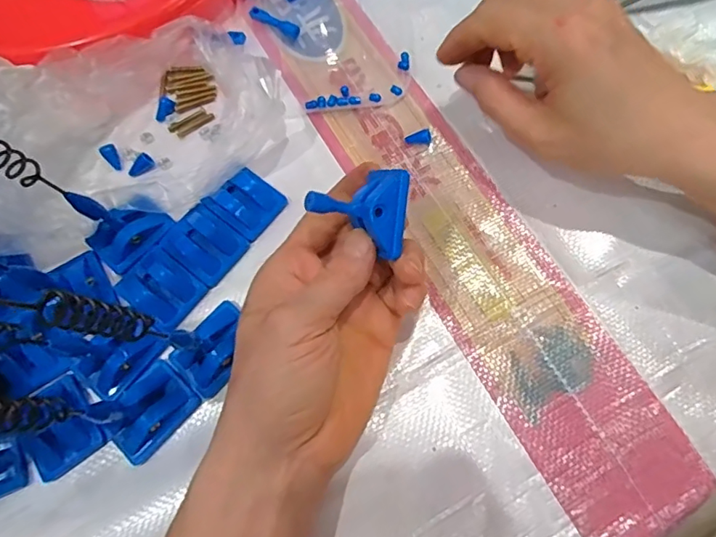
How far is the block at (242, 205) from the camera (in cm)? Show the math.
Endpoints: (226, 181), (271, 223)
True size ≈ 3.7 cm
Size in the image = √((271 − 226)² + (223 − 181)²) = 62 px
Focal length ≈ 510 px
Depth = focal length × true size / size in the image = 510 × 3.7 / 62 = 30.4 cm
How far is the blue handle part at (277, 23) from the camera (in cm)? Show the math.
Endpoints: (249, 11), (299, 35)
True size ≈ 3.9 cm
Size in the image = √((299 − 249)² + (35 − 11)²) = 55 px
Depth = focal length × true size / size in the image = 510 × 3.9 / 55 = 36.2 cm
